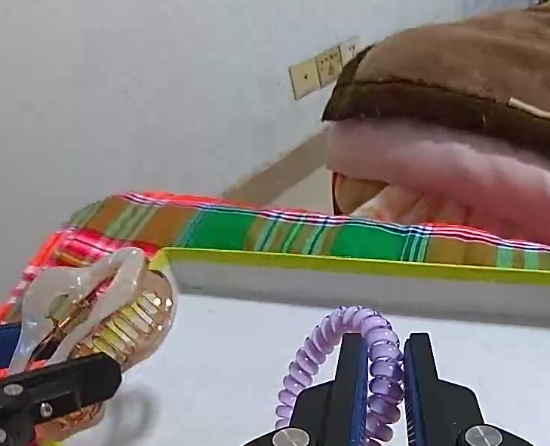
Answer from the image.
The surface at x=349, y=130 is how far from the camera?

From the lens, the surface at x=349, y=130 is about 18.2 inches away.

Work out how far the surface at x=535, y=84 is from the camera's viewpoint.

The distance from the camera to the surface at x=535, y=84 is 14.1 inches.

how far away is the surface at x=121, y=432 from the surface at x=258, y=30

A string stretched from the surface at x=258, y=30 to the surface at x=121, y=432 would measure 38.3 inches.

